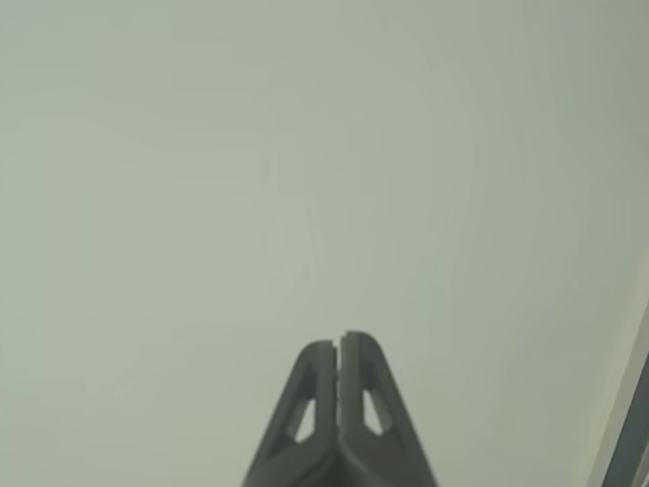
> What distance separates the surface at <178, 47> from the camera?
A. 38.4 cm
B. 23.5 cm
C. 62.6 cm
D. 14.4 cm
C.
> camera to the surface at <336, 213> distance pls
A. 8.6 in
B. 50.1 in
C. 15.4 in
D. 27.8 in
D.
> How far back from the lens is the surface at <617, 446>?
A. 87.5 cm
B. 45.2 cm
A.
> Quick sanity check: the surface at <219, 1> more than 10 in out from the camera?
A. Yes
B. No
A.
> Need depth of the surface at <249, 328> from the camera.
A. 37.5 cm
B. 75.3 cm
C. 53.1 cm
B.
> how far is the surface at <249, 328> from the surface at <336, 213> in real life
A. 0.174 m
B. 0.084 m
A.
